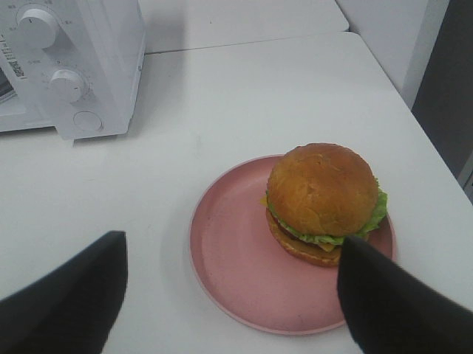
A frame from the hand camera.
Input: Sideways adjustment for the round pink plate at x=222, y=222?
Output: left by 1.0 centimetres
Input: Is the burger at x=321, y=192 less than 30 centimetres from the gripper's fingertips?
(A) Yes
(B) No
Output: (A) Yes
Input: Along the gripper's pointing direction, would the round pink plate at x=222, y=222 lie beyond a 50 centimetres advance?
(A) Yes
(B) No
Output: (B) No
